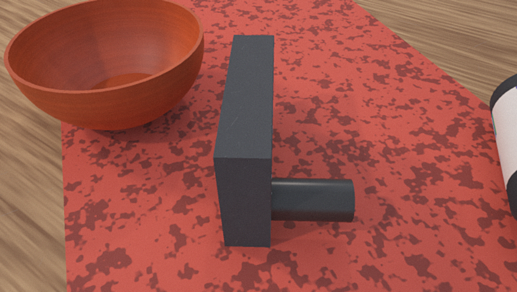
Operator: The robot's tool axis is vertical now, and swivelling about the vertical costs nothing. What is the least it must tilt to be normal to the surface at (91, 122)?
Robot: About 64°
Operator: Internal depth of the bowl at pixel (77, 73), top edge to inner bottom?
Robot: About 6.2 cm
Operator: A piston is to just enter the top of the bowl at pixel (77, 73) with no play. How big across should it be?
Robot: About 14.7 cm
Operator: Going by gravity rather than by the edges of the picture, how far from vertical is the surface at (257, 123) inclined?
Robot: About 90°
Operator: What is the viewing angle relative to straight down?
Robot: About 46°
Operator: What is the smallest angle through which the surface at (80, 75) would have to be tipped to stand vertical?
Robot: About 46°
